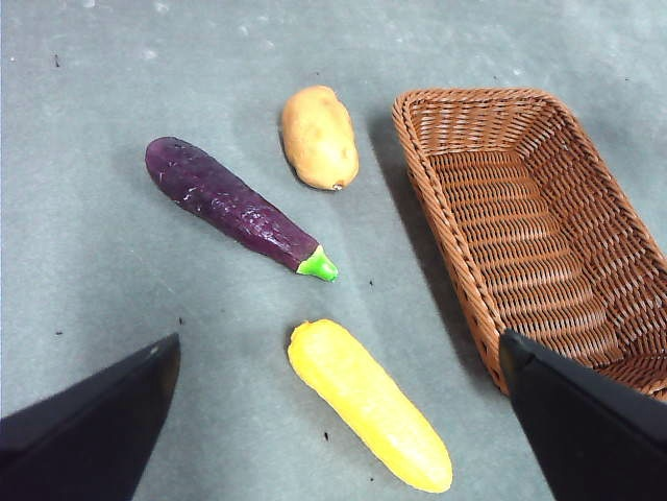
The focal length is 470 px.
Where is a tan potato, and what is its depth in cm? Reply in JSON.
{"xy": [318, 135], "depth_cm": 38.2}
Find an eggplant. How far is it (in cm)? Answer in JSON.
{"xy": [183, 171], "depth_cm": 34.9}
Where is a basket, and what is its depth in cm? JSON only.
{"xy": [552, 258], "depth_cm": 43.4}
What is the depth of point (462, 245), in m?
0.346
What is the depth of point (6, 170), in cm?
35.0
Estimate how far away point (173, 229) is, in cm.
36.2
